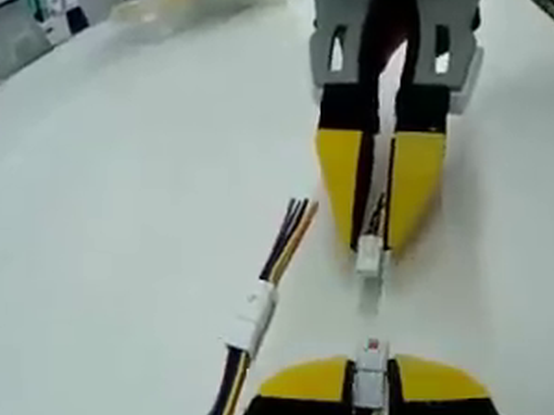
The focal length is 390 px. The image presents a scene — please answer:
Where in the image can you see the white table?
(47, 273)

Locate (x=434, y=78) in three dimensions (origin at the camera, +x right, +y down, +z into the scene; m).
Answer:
(0.065, -0.055, 0.149)

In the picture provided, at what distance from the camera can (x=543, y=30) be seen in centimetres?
37.1

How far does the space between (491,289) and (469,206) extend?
55mm

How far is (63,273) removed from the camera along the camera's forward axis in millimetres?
212

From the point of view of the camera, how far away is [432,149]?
147 mm

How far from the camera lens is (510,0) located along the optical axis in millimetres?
500

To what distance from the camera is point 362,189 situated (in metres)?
0.166

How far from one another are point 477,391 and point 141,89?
44.0cm

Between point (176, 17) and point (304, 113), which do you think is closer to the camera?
point (304, 113)

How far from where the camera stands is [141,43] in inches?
24.58

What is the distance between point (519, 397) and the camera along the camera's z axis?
0.352 feet

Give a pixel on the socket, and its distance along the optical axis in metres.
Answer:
[371,256], 0.152 metres

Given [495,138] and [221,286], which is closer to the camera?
[221,286]

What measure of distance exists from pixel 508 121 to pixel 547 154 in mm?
47

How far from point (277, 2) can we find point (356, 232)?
617 millimetres

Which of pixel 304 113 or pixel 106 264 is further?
pixel 304 113

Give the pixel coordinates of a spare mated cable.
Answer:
[245,315]

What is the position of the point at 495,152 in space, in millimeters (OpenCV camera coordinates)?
(134, -33, 212)

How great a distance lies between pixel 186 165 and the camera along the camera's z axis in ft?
0.892

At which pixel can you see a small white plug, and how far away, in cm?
[373,364], 11.5 cm
